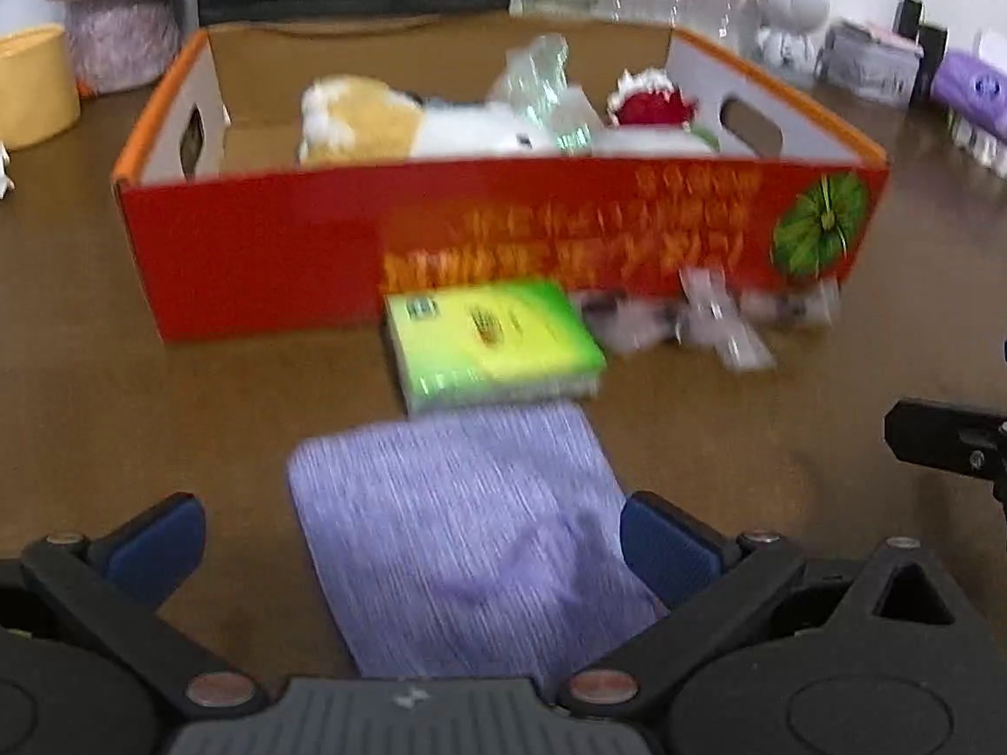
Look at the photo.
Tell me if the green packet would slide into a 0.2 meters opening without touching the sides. Yes.
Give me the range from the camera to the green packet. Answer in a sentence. The camera sees the green packet at a depth of 0.216 meters.
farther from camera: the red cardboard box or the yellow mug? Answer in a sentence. Depth comparison of the red cardboard box and the yellow mug: the farther is the yellow mug.
